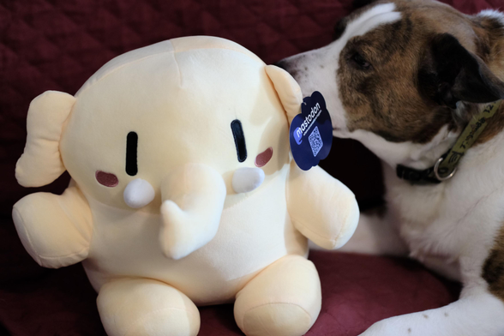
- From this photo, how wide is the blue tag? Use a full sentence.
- In reality, the blue tag is 3.6 centimeters wide.
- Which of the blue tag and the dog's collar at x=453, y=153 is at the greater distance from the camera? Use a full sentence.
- Of the blue tag and the dog's collar at x=453, y=153, the camera is farther from the dog's collar.
